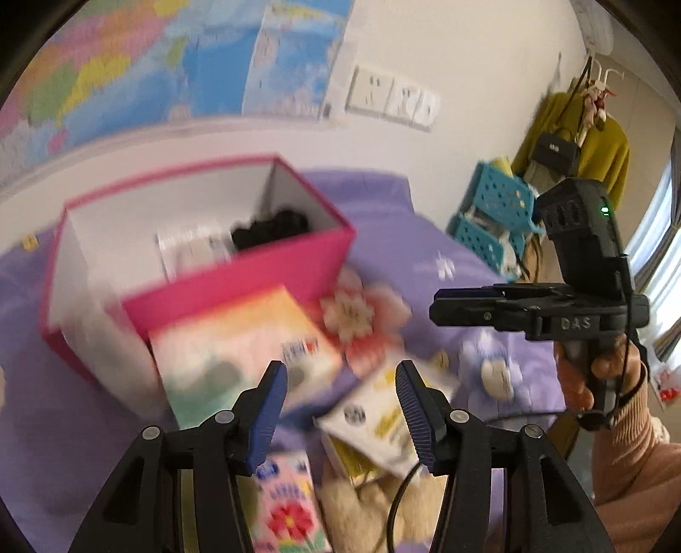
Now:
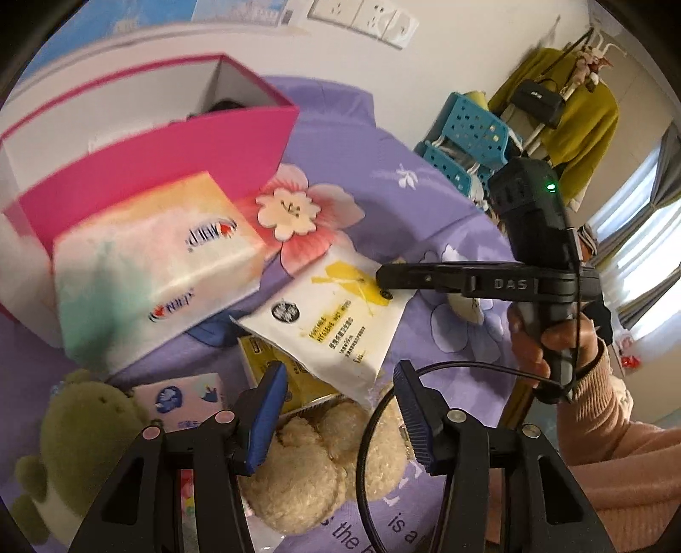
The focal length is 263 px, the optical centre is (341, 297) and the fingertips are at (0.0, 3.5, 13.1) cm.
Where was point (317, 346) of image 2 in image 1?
[381, 442]
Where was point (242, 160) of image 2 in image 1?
[311, 275]
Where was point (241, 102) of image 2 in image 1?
[299, 210]
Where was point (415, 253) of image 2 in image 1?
[454, 344]
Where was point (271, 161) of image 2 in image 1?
[333, 272]
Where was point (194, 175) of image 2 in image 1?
[274, 291]
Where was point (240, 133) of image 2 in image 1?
[310, 257]
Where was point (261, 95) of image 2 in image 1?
[319, 210]
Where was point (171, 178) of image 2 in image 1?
[253, 290]
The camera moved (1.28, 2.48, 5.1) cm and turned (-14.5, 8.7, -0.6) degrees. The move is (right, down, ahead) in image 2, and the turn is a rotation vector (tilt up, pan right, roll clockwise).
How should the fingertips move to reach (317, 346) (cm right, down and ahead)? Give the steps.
Match in image 1: (381, 442)
Lens distortion: too large to triangulate
Depth by eye ≈ 13.6 cm
Right of the camera = (x - centre x) × depth / focal length = (317 - 341) × 13.6 / 263 = -1.2 cm
Down from the camera = (y - centre y) × depth / focal length = (346 - 297) × 13.6 / 263 = 2.5 cm
Offset = (right, down, depth) - fingertips = (-1.2, 2.5, 13.6) - (0.0, 3.5, 13.1) = (-1.2, -1.0, 0.5) cm
Would the fingertips close on that exact spot? maybe
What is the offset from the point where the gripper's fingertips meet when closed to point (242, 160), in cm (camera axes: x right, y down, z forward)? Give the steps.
Match in image 1: (311, 275)
Lens distortion: too large to triangulate
Depth by eye ≈ 17.0 cm
Right of the camera ≈ -7.5 cm
Down from the camera ≈ -10.5 cm
Offset = (right, down, depth) - fingertips = (-7.5, -10.5, 17.0) - (0.0, 3.5, 13.1) = (-7.5, -14.0, 3.9) cm
Would the fingertips close on that exact spot? no
